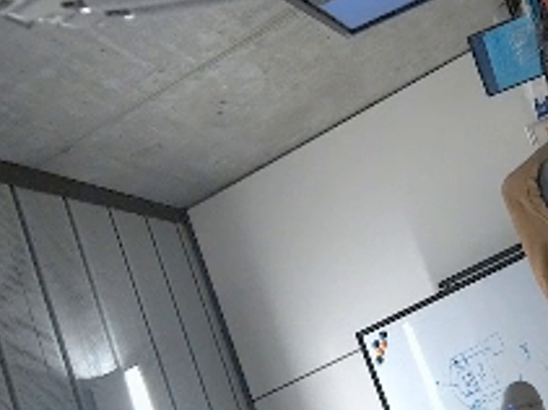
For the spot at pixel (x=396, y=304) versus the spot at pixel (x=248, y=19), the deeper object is the spot at pixel (x=396, y=304).
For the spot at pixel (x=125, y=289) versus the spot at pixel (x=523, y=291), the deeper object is the spot at pixel (x=125, y=289).
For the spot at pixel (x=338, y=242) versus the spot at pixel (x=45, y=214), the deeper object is the spot at pixel (x=338, y=242).
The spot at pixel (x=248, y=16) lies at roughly one hundred eighty-eight centimetres from the camera.
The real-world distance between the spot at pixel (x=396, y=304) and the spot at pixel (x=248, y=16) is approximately one hundred eighteen centimetres.
